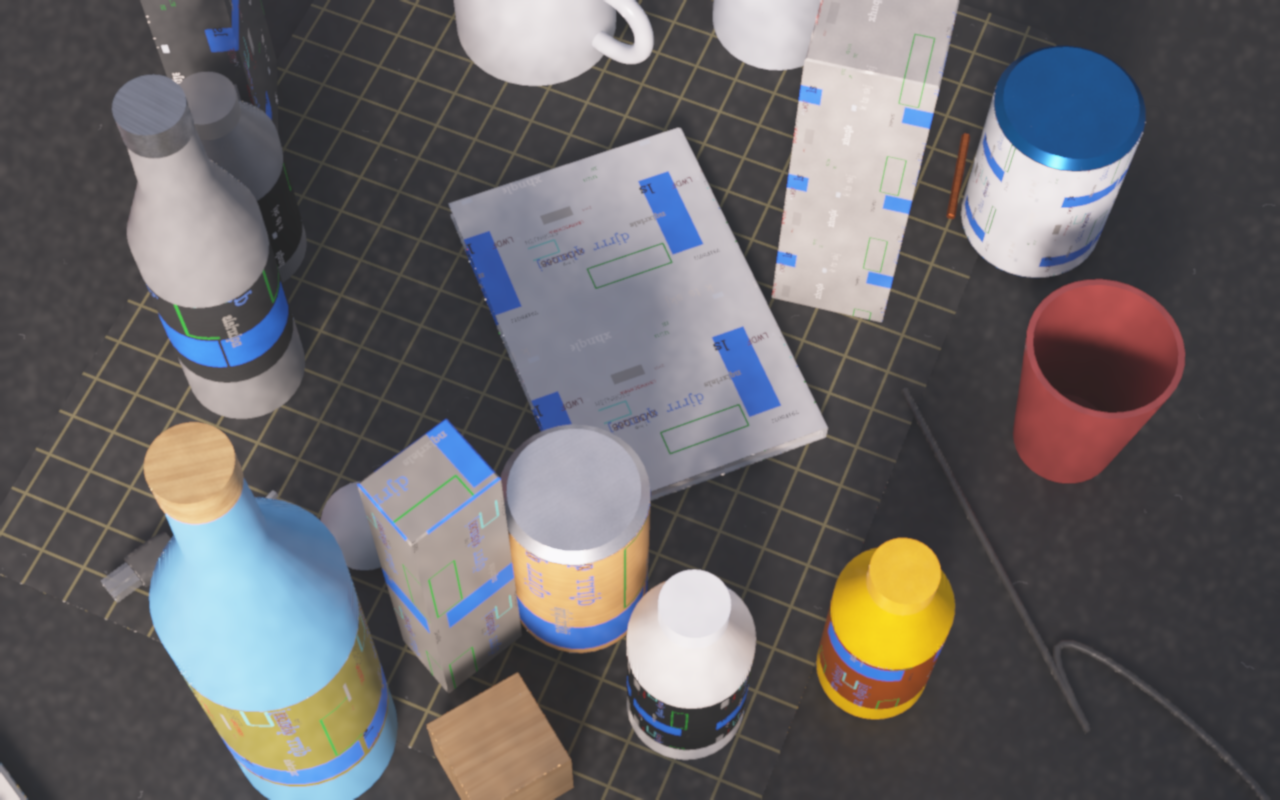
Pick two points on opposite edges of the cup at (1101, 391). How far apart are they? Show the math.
True size ≈ 7.0 cm
Endpoints: (1029, 326), (1141, 427)
Apparent size = √((1141 − 1029)² + (427 − 326)²) = 151 px
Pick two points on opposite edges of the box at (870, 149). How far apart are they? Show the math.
True size ≈ 5.8 cm
Endpoints: (795, 133), (920, 161)
Apparent size = √((920 − 795)² + (161 − 133)²) = 128 px
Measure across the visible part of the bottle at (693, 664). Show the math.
True size ≈ 5.3 cm
Endpoints: (627, 664), (751, 664)
Apparent size = 751 − 627 = 124 px
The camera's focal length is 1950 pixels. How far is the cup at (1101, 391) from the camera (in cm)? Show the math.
Depth = focal length × true size / apparent size = 1950 × 7.0 / 151 = 90.4 cm
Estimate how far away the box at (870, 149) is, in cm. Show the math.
Depth = focal length × true size / apparent size = 1950 × 5.8 / 128 = 88.4 cm
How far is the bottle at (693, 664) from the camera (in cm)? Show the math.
Depth = focal length × true size / apparent size = 1950 × 5.3 / 124 = 83.3 cm
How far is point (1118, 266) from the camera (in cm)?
103.8
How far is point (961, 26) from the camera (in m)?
1.10
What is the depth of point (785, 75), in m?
1.09
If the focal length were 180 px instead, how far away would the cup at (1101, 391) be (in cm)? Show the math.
Depth = focal length × true size / apparent size = 180 × 7.0 / 151 = 8.3 cm
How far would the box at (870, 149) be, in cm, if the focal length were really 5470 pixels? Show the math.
Depth = focal length × true size / apparent size = 5470 × 5.8 / 128 = 247.9 cm
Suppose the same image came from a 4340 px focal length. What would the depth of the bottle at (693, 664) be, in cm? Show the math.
Depth = focal length × true size / apparent size = 4340 × 5.3 / 124 = 185.5 cm
